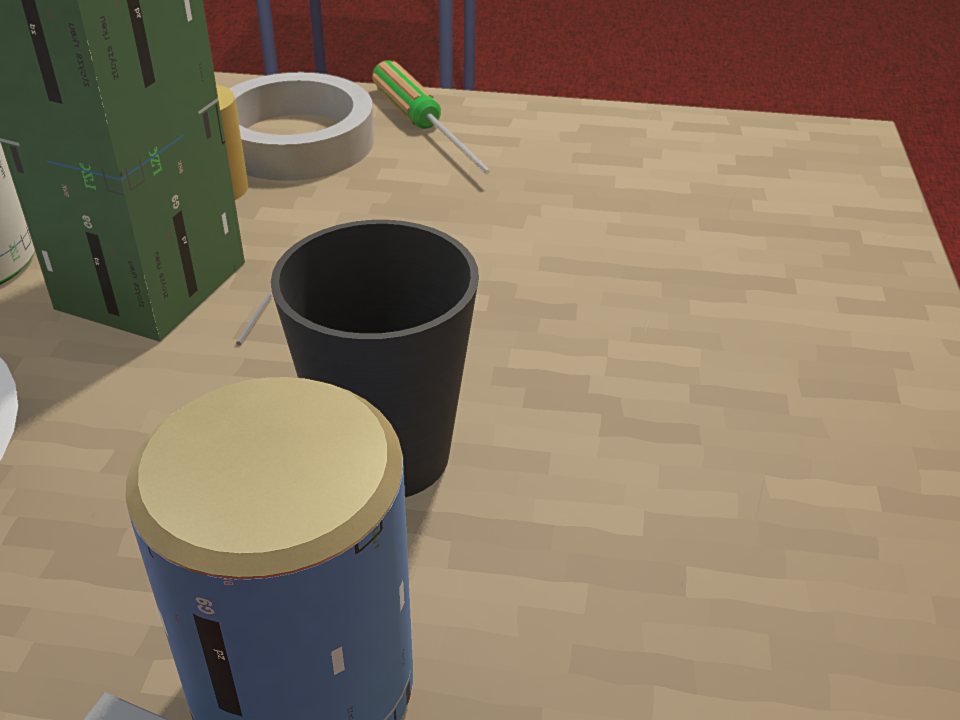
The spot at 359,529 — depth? approximately 25.6 cm
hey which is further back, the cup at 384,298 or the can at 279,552 the cup
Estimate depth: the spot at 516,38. approximately 290.6 cm
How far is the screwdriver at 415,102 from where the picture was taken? approximately 64.4 cm
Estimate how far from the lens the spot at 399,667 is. approximately 31.0 cm
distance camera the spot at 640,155 approximately 63.3 cm
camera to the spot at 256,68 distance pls approximately 272.3 cm
